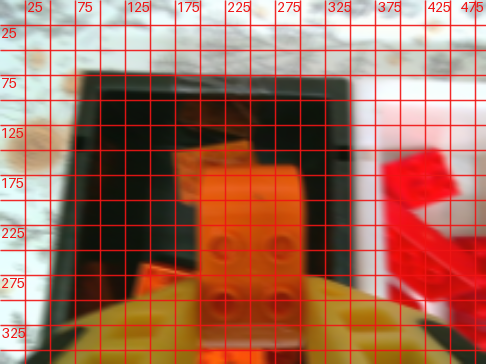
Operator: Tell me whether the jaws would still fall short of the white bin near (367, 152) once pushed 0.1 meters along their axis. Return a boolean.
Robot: False
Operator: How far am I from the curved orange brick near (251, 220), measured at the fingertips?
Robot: 0.025 meters
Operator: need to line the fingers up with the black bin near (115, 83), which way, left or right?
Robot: Left
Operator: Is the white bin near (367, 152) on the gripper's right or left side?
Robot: Right
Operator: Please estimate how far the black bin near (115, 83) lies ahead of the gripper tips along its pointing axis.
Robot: 0.066 meters
